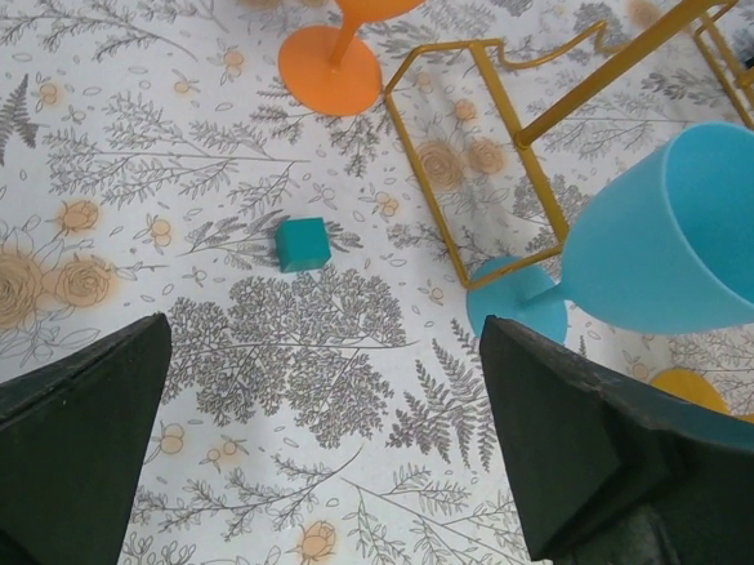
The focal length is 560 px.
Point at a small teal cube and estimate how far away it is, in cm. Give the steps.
Location: (303, 244)
Endpoints: (276, 247), (330, 241)
Size in the image = sqrt((330 - 276)**2 + (247 - 241)**2) = 54 px
Physical size ~ 3.1 cm
Distance = focal length * physical size / size in the image = 560 * 3.1 / 54 = 32.1 cm
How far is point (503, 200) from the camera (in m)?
0.394
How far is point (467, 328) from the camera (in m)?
0.354
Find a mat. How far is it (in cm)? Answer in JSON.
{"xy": [325, 333], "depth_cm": 32.9}
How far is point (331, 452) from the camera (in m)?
0.308
